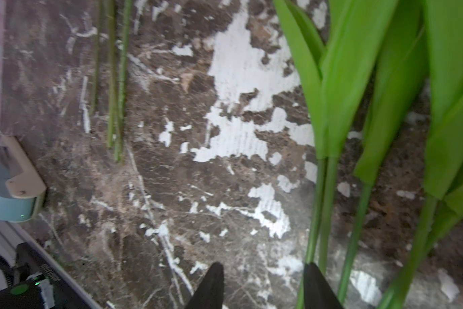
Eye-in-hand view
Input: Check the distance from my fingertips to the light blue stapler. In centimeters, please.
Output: 39 cm
